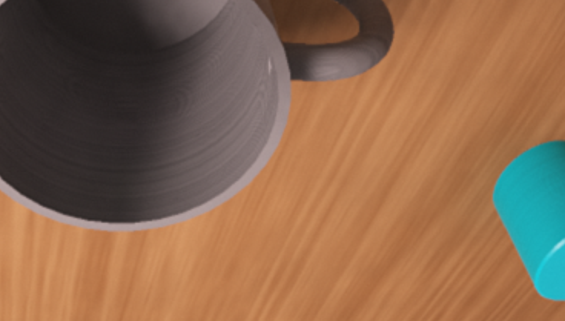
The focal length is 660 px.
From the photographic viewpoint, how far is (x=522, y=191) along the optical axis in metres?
0.305

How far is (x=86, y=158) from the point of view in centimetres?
19.2

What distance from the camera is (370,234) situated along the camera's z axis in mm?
338

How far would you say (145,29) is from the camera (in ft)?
0.786

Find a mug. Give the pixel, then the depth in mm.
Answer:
[140,46], 244 mm

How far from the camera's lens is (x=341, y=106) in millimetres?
282

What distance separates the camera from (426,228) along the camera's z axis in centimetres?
34.2
